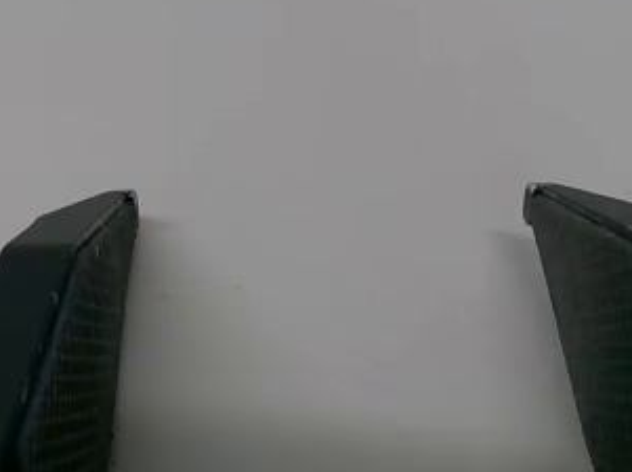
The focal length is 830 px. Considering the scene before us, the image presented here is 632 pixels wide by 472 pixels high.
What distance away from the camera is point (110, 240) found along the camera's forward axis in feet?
0.259

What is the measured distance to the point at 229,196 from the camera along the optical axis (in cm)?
10.9

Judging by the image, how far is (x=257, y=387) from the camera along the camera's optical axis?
97mm

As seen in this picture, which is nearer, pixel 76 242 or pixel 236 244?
pixel 76 242

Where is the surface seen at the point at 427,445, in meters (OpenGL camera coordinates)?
(0.012, -0.023, -0.096)

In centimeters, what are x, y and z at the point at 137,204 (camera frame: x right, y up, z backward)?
(-2.3, 0.4, -10.3)

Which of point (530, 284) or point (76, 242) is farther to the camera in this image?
point (530, 284)

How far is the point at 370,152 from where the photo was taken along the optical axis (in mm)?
117

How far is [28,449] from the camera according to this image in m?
0.062

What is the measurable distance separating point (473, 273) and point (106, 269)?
0.166 ft

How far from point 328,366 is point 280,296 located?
0.034ft

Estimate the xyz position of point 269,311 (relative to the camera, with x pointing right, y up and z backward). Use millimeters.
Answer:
(-6, -9, -102)

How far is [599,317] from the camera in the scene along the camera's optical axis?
0.086 meters

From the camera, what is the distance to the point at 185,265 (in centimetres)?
10.3

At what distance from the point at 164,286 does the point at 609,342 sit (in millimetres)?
50

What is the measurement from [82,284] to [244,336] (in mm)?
29

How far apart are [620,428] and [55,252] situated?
5.5 centimetres

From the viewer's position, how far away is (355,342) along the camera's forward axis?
0.102 metres

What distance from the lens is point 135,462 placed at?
3.53 inches
